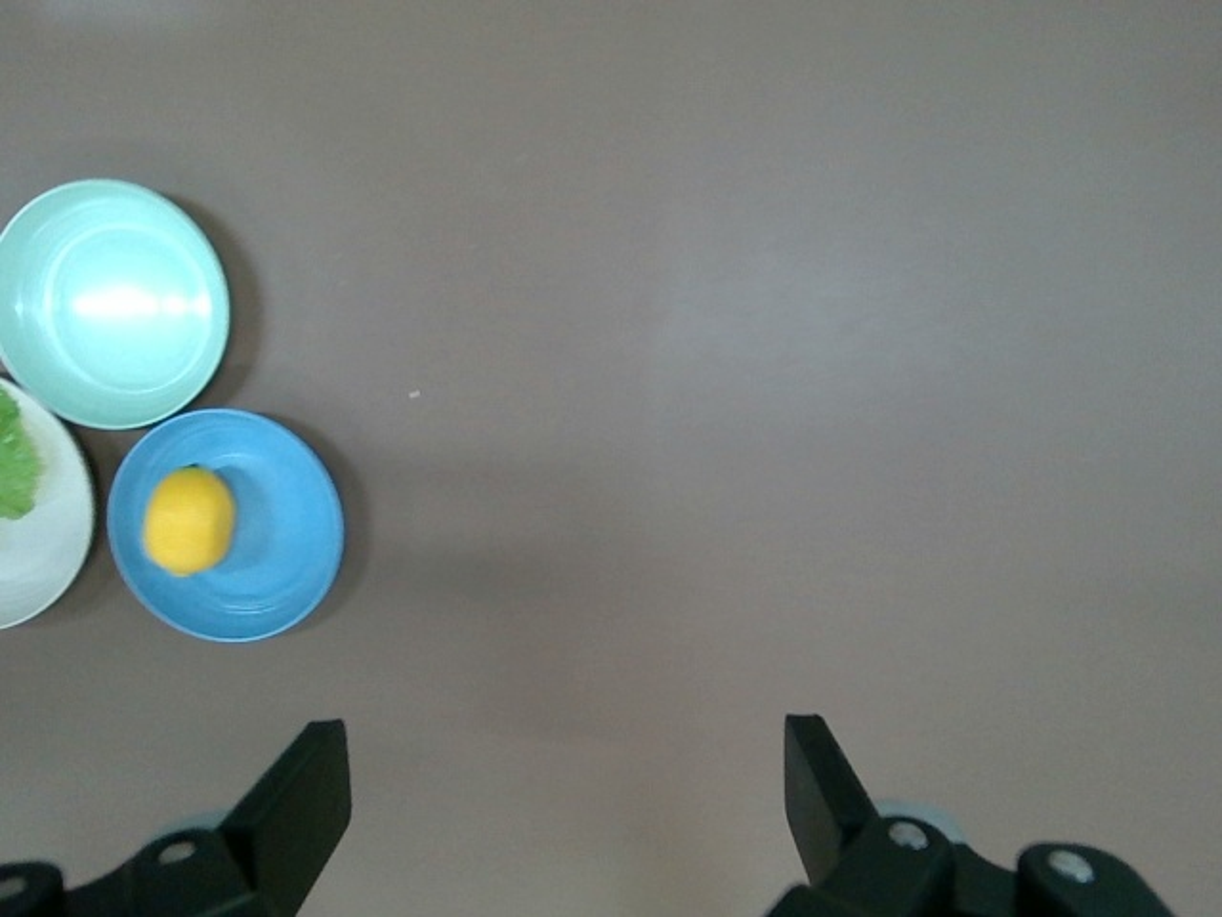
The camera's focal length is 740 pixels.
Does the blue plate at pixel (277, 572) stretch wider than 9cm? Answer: Yes
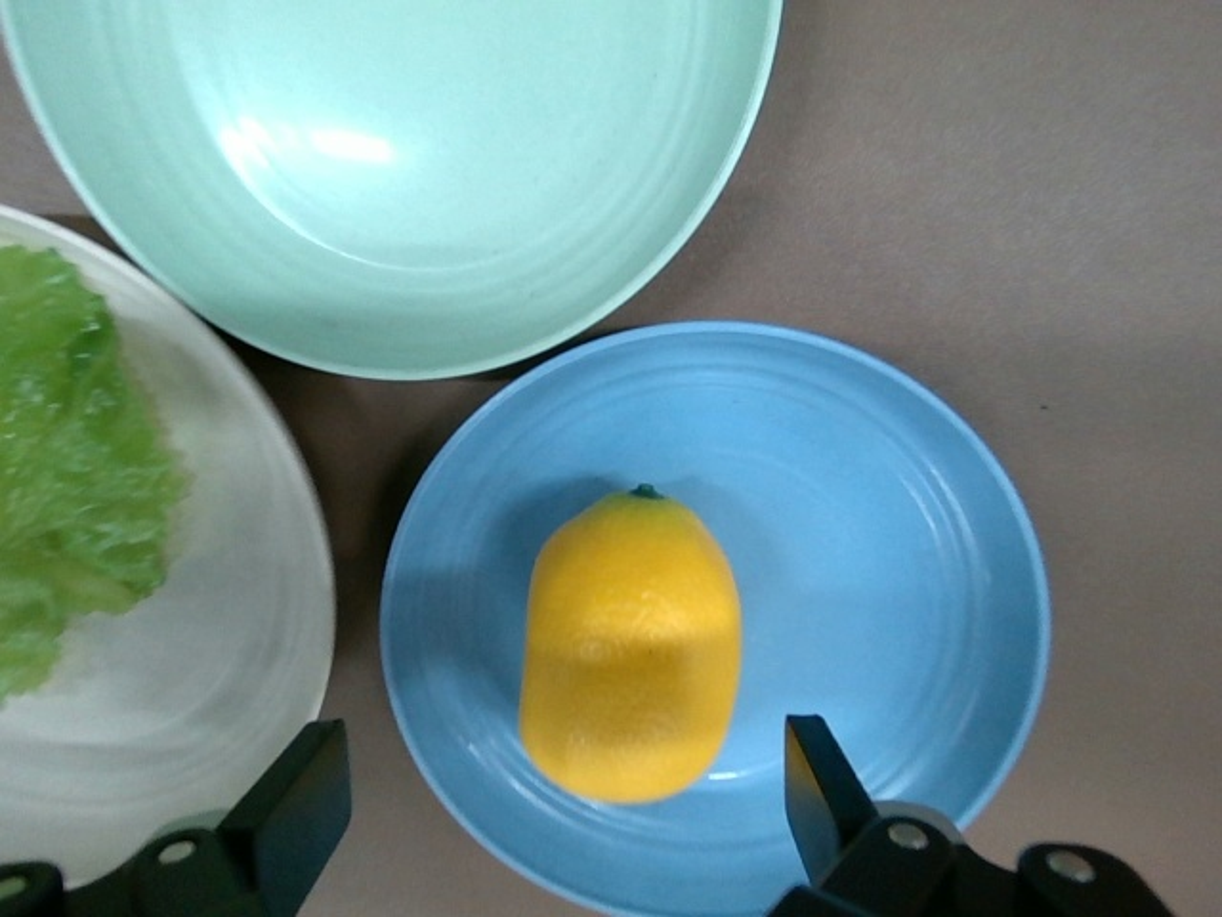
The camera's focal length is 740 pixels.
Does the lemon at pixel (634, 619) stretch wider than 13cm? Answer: No
